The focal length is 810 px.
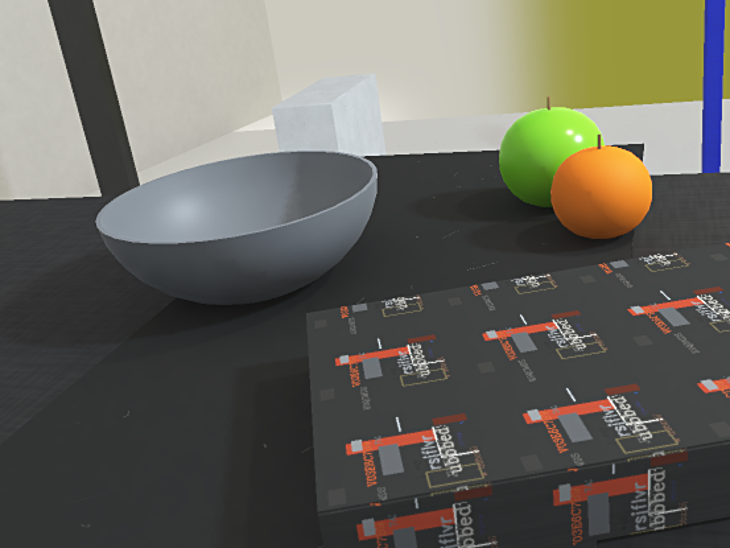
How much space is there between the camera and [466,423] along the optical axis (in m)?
0.33

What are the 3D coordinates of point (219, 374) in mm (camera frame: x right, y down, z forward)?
(-83, 57, 463)

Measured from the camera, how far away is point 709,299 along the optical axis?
1.285 ft

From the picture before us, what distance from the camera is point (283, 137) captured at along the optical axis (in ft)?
7.16

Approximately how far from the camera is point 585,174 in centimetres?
53.5

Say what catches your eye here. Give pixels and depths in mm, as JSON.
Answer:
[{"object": "bowl", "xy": [242, 210], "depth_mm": 648}]

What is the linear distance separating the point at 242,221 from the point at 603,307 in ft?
1.09

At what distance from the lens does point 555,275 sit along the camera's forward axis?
441mm

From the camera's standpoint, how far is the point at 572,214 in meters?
0.55

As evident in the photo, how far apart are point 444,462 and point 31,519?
19.3 centimetres

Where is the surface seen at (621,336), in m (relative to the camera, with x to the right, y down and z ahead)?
(0.117, 0.028, 0.371)

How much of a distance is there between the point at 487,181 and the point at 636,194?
20.5 centimetres

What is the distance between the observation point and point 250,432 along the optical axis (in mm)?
404

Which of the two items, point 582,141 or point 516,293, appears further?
point 582,141

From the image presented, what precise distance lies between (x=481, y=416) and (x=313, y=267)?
212 mm

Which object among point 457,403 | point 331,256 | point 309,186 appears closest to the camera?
point 457,403

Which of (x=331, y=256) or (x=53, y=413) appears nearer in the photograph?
(x=53, y=413)

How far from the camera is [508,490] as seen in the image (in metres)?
0.29
